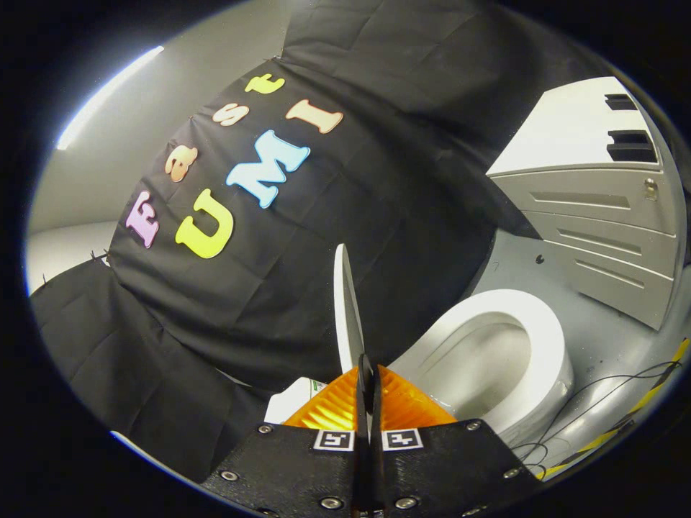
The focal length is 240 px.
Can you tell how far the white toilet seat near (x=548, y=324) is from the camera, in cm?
Around 24.2cm
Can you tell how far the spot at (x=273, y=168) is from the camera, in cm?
Around 100.6cm
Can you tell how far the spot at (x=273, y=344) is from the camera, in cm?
Around 100.9cm
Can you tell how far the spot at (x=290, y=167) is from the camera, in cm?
Around 101.6cm
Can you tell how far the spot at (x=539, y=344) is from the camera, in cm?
Around 23.4cm
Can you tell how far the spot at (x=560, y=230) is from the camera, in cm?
Around 35.9cm
